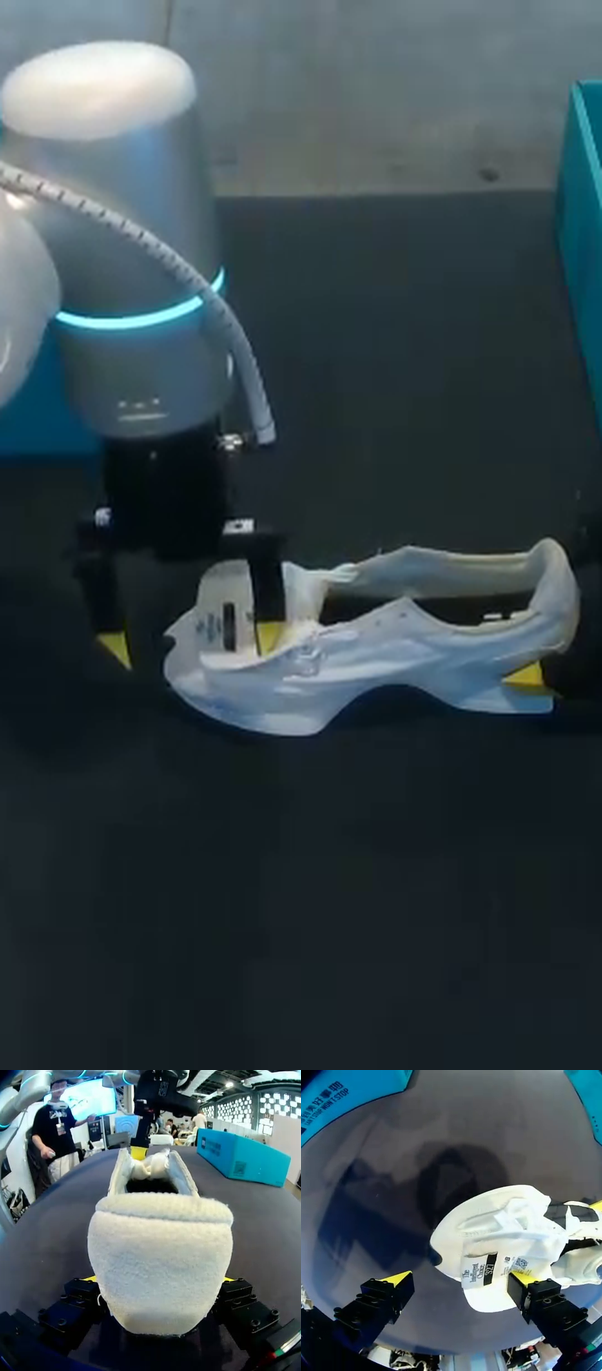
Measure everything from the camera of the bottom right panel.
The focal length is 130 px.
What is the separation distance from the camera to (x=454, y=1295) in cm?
18.8

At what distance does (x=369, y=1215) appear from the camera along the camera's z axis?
0.161 meters

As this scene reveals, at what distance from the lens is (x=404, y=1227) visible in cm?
16.5

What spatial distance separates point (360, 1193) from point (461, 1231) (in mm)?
153

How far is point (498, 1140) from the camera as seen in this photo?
5.53 inches

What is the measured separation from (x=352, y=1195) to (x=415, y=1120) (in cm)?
13.7

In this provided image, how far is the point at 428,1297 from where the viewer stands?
0.190 meters

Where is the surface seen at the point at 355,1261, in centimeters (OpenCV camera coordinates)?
(-16.9, 6.9, 17.8)

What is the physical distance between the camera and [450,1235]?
115 mm

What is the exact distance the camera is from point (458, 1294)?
0.188m

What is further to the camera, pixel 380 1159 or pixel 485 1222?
pixel 380 1159

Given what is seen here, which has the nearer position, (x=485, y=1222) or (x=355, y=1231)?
(x=485, y=1222)

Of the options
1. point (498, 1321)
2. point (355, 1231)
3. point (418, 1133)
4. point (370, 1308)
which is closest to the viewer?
point (370, 1308)

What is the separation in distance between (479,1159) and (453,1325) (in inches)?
11.79

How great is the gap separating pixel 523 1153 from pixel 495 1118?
6.2cm

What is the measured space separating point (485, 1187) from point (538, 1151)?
3.99 inches

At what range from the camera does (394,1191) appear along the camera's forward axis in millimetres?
155

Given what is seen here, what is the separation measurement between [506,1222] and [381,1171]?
0.160 m

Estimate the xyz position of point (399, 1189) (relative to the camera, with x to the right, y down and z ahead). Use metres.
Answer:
(-0.065, -0.039, 0.155)

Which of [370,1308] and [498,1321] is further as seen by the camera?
[498,1321]

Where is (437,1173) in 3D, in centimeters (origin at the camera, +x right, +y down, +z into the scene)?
(-1.7, -5.6, 15.1)

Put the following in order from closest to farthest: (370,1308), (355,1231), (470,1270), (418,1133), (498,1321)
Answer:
(370,1308), (470,1270), (418,1133), (355,1231), (498,1321)
